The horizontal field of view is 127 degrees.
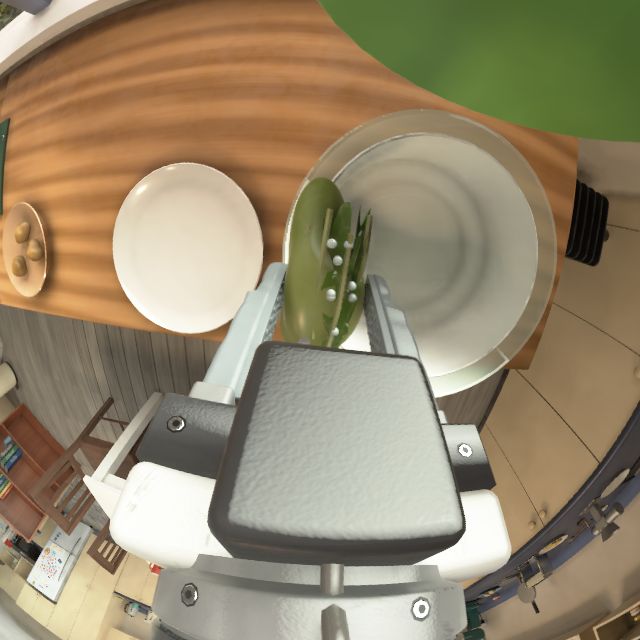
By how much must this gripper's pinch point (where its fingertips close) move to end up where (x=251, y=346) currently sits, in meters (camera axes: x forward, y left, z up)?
(-0.069, 0.027, -0.032)

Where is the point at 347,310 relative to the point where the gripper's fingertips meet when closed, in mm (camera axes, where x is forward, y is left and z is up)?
(-16, -11, -18)

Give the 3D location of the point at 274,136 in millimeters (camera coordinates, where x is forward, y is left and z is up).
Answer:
(276, 51, 206)

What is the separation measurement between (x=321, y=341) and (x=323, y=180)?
0.282 feet

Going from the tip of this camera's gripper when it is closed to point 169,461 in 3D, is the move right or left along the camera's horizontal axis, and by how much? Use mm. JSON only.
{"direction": "left", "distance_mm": 34}

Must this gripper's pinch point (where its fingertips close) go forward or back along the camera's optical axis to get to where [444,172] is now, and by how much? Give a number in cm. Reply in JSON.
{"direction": "forward", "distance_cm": 8.9}

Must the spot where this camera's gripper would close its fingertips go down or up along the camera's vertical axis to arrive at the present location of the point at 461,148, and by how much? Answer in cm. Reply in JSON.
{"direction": "up", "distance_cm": 11.6}

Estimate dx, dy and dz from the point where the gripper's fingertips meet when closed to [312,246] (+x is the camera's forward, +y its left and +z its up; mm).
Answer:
(-34, 7, 12)

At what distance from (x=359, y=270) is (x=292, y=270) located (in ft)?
0.111

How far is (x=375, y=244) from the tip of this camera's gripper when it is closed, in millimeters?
163

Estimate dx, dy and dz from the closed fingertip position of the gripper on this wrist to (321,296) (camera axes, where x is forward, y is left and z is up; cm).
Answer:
(-2.7, 0.3, -1.1)

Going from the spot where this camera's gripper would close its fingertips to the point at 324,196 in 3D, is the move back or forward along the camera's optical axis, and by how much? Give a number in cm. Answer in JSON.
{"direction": "back", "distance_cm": 3.4}

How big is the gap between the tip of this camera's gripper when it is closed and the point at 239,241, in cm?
19.0

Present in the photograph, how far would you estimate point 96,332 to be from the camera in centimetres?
137.8

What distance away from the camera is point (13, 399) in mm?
1713

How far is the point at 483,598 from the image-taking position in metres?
1.160

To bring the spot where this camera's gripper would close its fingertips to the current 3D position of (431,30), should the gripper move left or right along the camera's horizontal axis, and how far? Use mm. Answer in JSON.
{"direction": "right", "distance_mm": 50}

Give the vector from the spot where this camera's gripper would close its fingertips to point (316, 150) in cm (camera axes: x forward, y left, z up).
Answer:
(11.5, 0.8, 16.6)

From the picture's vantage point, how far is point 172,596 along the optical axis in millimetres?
24

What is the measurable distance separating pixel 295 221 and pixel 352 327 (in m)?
0.067
